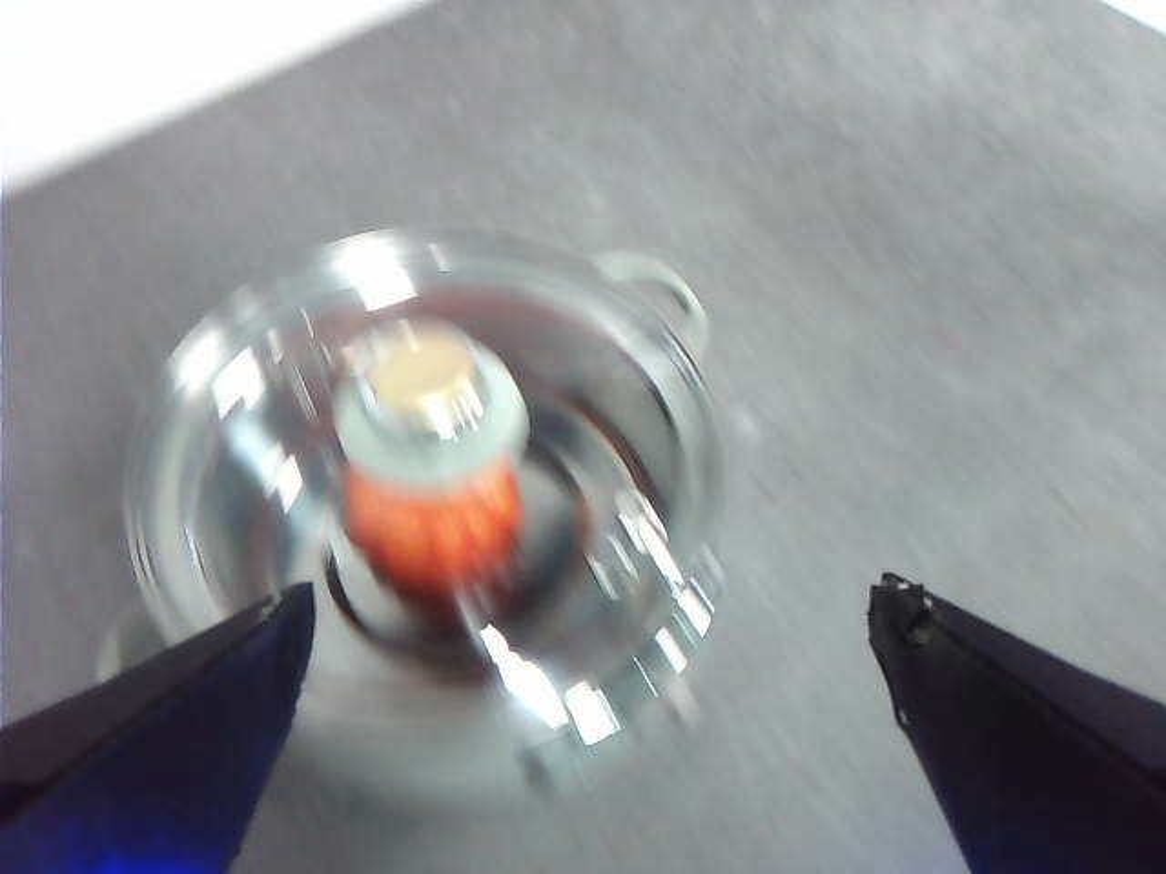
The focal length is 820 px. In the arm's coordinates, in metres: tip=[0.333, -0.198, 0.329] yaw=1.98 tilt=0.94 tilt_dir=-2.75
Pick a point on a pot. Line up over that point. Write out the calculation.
Pot: pixel (254, 516)
Spot straight below the gripper: (580, 859)
Offset right in the picture ≈ -0.152 m
Offset up in the picture ≈ 0.130 m
Picture right, in the arm's axes = (cos(yaw), sin(yaw)) = (cos(1.98), sin(1.98)) = (-0.398, 0.917)
Picture up, in the arm's axes = (-sin(yaw), cos(yaw)) = (-0.917, -0.398)
Move = offset right · picture right + offset up · picture up = -0.152 · (-0.398, 0.917) + 0.130 · (-0.917, -0.398) = (-0.059, -0.191) m
New position = tip + move = (0.333, -0.198) + (-0.059, -0.191) = (0.274, -0.389) m
Length of the move = √((-0.059)² + (-0.191)²) = 0.200 m
Already lined up (within 0.02 m)? 0.200 ≥ 0.02, so no
